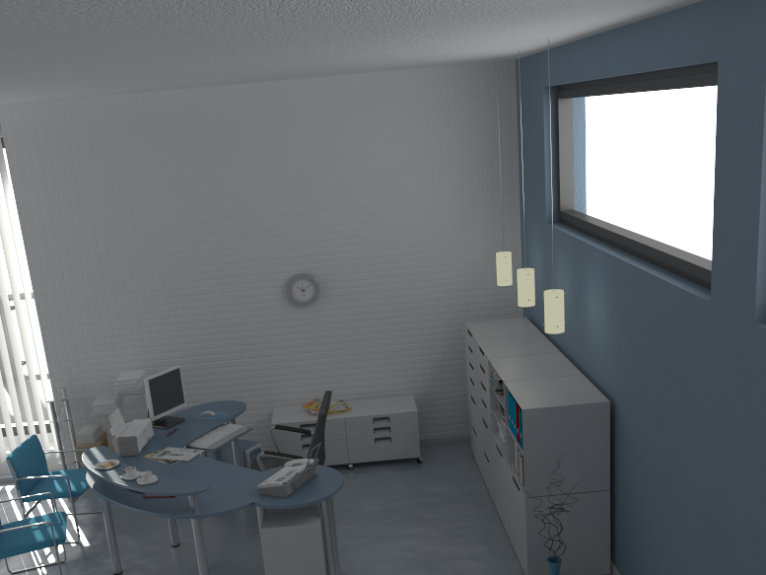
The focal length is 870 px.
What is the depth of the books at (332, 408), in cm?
751.5
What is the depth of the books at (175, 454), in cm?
601.2
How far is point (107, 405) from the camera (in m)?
7.459
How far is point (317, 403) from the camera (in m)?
7.508
